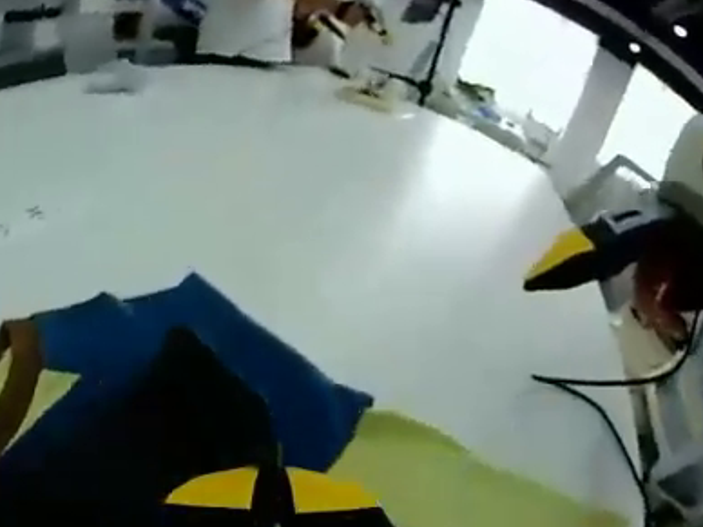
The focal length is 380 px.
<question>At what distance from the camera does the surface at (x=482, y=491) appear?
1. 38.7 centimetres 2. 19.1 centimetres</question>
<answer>2</answer>
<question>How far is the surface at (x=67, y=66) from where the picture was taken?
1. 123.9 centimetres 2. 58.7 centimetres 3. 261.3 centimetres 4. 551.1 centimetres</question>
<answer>1</answer>
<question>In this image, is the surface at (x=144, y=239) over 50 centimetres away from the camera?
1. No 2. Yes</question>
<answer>1</answer>
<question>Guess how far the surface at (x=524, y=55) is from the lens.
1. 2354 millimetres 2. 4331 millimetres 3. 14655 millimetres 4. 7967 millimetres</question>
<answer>2</answer>
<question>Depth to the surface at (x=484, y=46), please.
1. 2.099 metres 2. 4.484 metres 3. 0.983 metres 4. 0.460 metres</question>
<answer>2</answer>
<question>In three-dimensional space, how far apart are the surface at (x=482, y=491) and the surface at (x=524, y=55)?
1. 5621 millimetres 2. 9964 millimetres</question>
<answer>1</answer>
